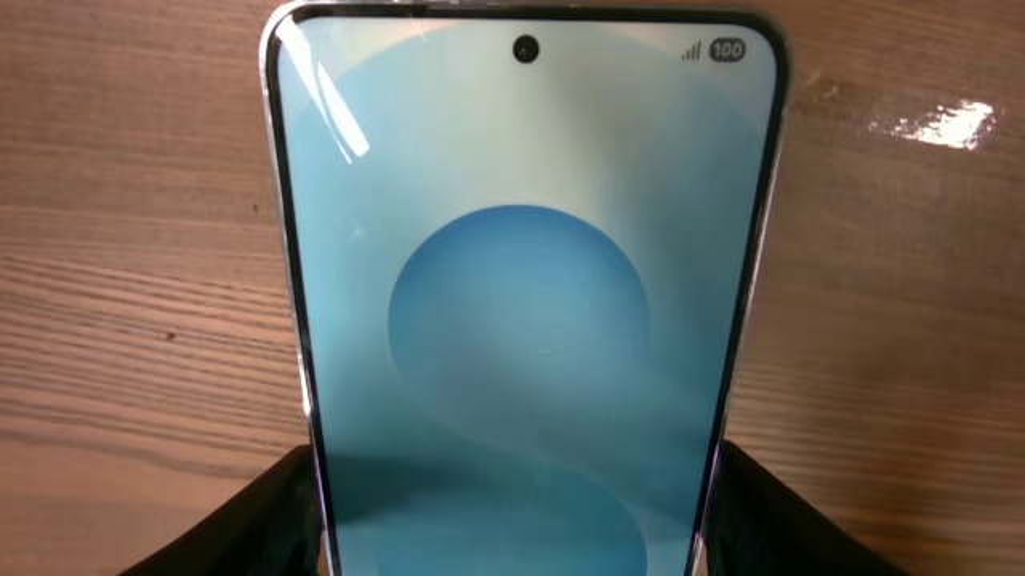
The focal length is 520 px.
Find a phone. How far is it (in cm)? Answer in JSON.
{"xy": [524, 149], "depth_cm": 6.9}
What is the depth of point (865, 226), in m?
0.24
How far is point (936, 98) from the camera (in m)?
0.21
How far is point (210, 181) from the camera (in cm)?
21.5
